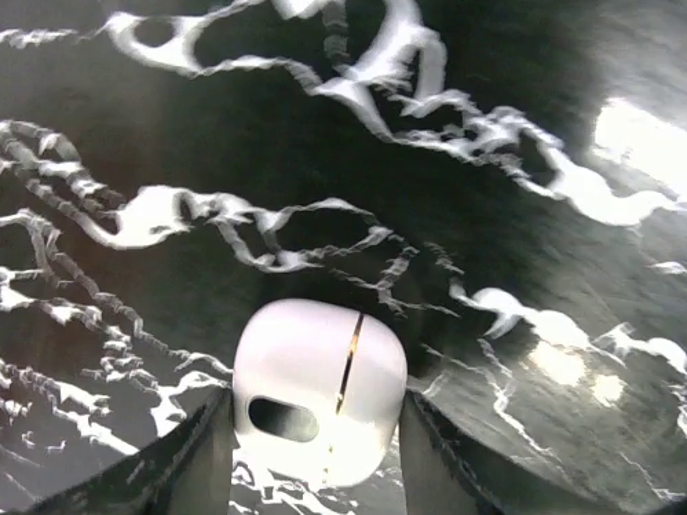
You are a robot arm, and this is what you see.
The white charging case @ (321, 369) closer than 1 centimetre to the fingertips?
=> No
